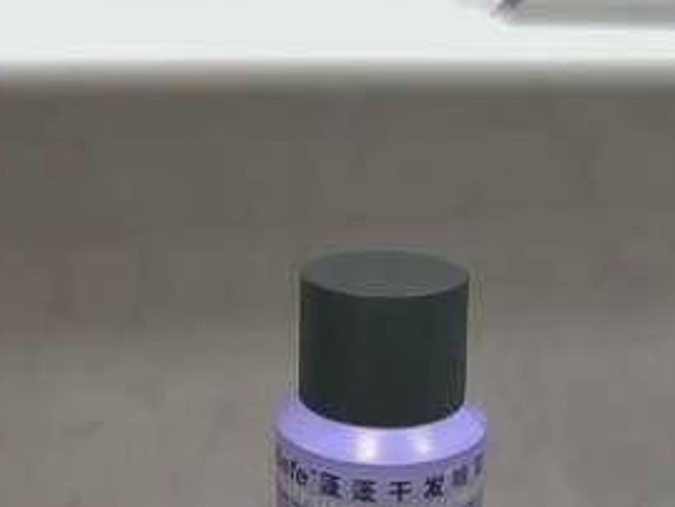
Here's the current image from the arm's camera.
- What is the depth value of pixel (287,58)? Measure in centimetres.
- I'd estimate 33.6 cm.
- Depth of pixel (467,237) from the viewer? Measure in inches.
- Looks like 19.3 in.
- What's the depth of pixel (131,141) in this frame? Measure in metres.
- 0.445 m or so.
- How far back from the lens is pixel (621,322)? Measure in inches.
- The camera is 20.5 in from pixel (621,322).
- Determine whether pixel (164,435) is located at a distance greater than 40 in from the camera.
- Nope.
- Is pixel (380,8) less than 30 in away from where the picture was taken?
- Yep.
